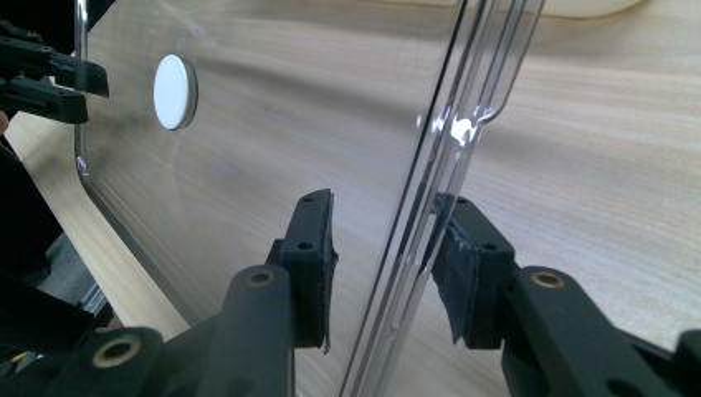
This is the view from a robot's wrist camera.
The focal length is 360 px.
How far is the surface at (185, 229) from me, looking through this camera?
Estimated at 8.4 inches.

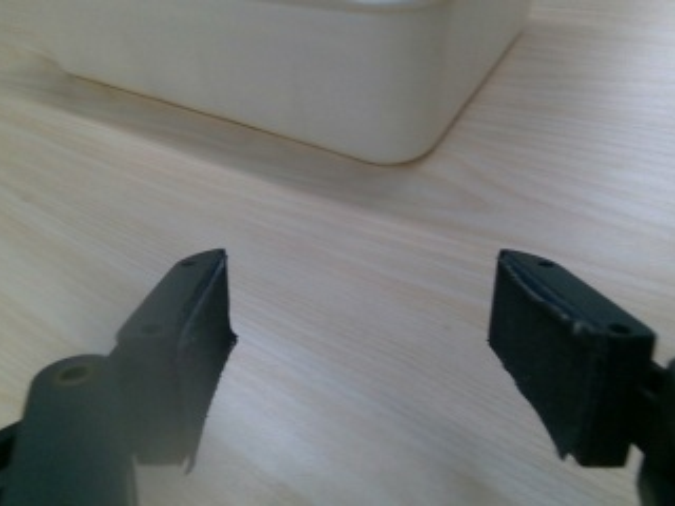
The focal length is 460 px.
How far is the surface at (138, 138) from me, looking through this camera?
Estimated at 9.9 inches.

